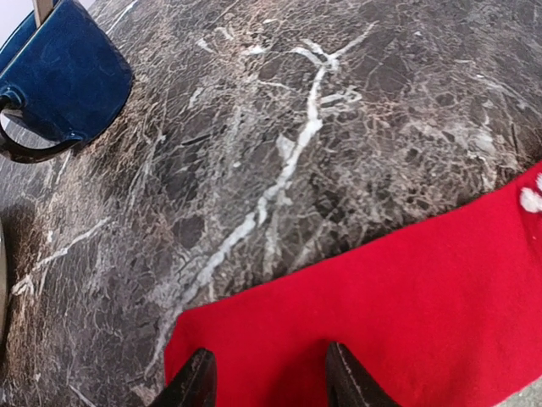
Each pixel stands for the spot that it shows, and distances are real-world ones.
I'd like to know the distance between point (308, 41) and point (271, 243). 4.7 inches.
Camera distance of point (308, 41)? 6.0 inches.
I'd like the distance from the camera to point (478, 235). 3.6 inches.
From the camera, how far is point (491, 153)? 4.1 inches.
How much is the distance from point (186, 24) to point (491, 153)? 8.8 inches.
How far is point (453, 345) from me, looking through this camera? 3.2 inches.
